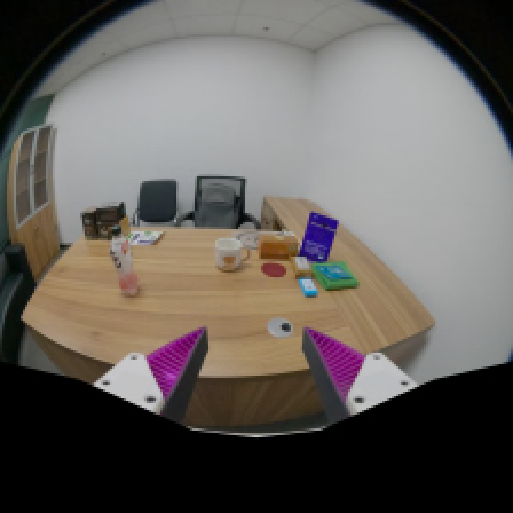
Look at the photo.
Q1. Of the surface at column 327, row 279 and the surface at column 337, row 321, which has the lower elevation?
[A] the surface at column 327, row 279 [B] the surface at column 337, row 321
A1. [B]

